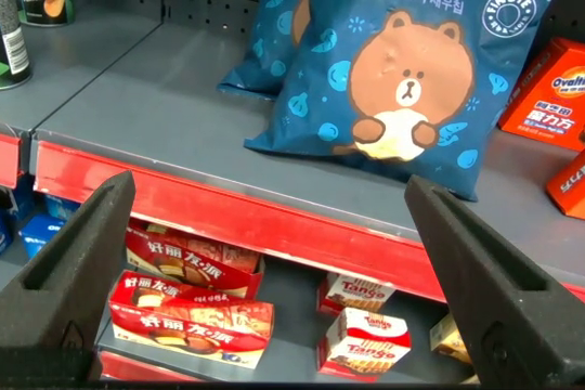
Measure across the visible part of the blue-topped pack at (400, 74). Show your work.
Physical size ~ 15.2 cm
Endpoints: (298, 50), (506, 99)
Apparent size = sqrt((506 - 298)**2 + (99 - 50)**2) = 214 px
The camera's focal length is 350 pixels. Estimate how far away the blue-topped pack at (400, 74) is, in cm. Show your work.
Distance = focal length * physical size / apparent size = 350 * 15.2 / 214 = 24.9 cm
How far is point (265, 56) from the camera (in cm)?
32.1
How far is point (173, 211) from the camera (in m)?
0.266
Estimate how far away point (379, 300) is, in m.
0.565
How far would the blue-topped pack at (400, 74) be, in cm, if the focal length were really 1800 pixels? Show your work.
Distance = focal length * physical size / apparent size = 1800 * 15.2 / 214 = 127.9 cm
